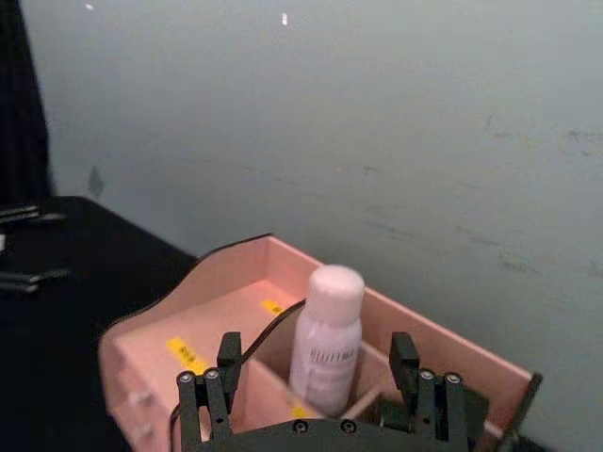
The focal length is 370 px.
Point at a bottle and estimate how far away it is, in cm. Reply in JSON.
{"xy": [327, 339], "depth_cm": 23.0}
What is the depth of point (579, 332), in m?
0.32
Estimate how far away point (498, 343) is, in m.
0.36
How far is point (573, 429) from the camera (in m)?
0.34
